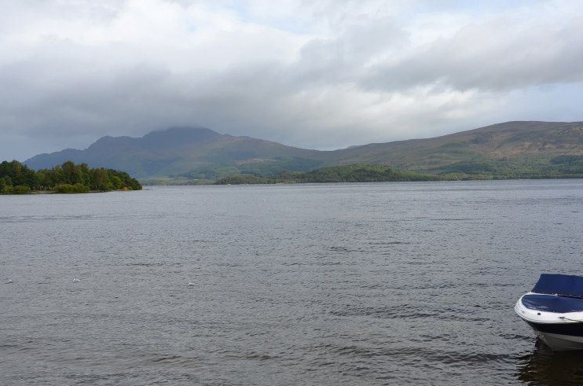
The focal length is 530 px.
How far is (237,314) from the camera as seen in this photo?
24.9 metres

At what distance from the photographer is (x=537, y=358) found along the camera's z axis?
708 inches

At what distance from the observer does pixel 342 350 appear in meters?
19.4

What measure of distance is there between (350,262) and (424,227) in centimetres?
2795

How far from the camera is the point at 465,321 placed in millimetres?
22371

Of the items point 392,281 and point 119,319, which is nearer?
point 119,319

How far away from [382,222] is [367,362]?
181 feet

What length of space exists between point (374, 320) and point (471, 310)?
4.78 meters

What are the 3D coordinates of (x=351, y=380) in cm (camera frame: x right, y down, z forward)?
(191, 593, 1671)

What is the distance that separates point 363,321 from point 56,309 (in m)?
15.3

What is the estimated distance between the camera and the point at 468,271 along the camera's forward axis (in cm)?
3377

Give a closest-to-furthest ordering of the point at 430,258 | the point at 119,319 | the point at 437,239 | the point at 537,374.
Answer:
the point at 537,374 → the point at 119,319 → the point at 430,258 → the point at 437,239

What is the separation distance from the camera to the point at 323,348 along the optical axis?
776 inches

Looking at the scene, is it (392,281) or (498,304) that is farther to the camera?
(392,281)

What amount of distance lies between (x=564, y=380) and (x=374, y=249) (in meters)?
29.2

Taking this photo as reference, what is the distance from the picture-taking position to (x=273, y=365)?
712 inches

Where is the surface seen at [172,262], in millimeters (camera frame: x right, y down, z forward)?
(-9282, 5424, 41398)

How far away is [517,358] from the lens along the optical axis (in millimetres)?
18022

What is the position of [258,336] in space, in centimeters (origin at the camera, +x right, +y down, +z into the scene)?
(-134, 583, 2139)

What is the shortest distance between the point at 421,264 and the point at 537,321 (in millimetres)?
19305

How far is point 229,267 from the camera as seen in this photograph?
1507 inches

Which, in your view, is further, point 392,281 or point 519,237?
point 519,237

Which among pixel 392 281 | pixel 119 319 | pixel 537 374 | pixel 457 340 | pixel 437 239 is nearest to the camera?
pixel 537 374
